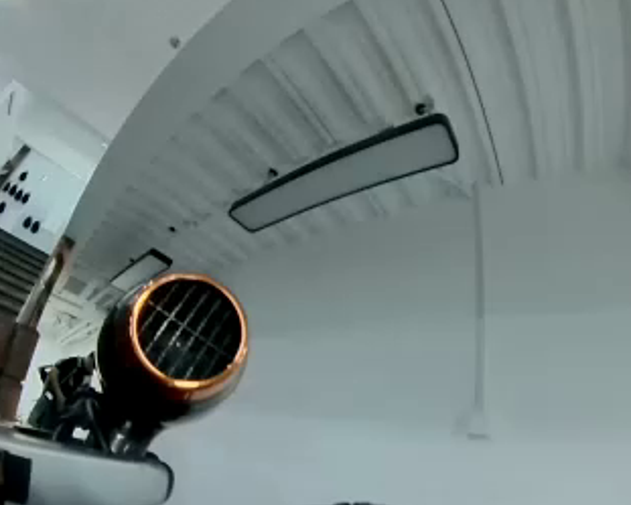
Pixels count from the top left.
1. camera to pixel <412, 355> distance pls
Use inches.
47.6 inches.
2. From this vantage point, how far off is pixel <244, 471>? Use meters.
1.345 meters.
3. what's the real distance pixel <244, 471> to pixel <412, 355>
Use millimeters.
1102 millimeters.
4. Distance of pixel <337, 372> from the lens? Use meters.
1.390 meters.
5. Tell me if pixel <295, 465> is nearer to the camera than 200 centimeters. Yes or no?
Yes.
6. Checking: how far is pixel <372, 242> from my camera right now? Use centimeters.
181.0 centimeters.
